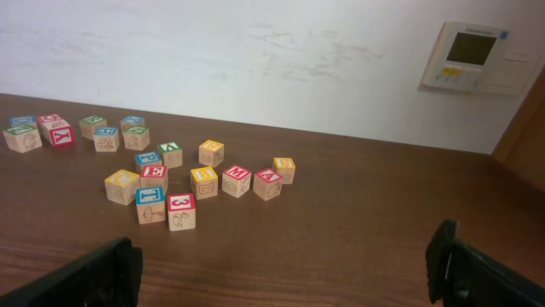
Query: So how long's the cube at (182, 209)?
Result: My estimate is 4.2 centimeters.
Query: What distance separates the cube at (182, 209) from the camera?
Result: I'd say 31.6 centimeters.
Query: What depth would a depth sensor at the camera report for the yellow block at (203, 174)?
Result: Somewhere near 38.2 centimeters.
